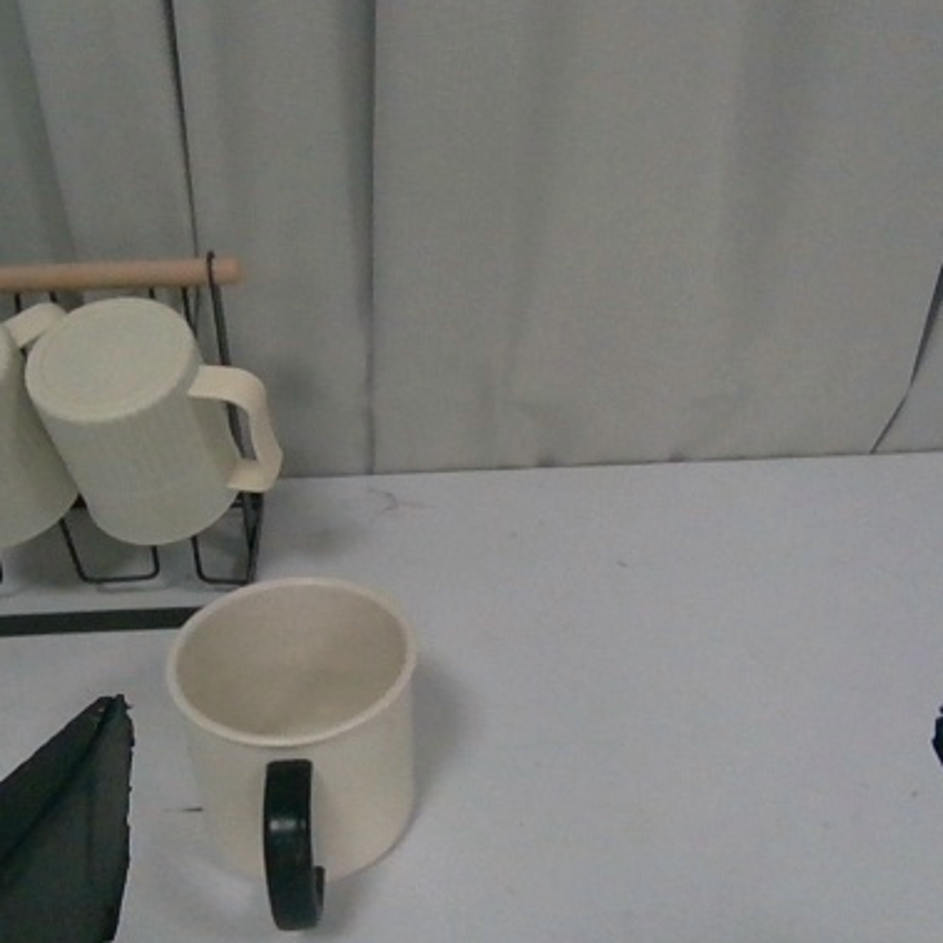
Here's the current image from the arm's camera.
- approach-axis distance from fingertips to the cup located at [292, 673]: 263 millimeters
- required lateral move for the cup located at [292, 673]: Left
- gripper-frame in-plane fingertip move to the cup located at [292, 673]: Left 64 millimeters, down 225 millimeters
